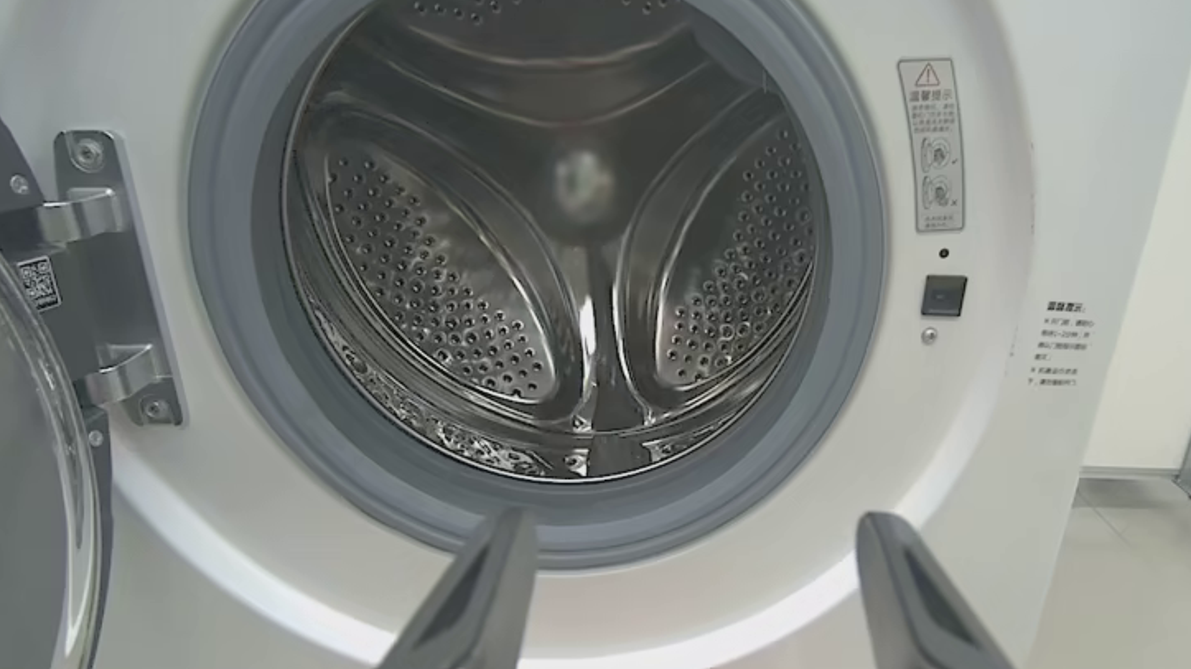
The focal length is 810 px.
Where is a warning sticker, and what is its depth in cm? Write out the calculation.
Pixel: (926, 73)
Edges: (925, 60), (944, 231)
Span in the image = √((944 − 925)² + (231 − 60)²) = 172 px
Real span ≈ 7.0 cm
Distance from the camera = focal length × real span ÷ span in the image = 810 × 7.0 ÷ 172 = 33.0 cm
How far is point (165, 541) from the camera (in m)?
0.380
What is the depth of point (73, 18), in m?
0.306
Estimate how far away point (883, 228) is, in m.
0.357
